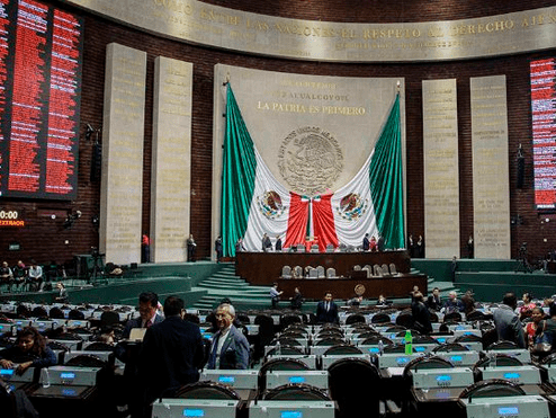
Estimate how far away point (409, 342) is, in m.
5.637
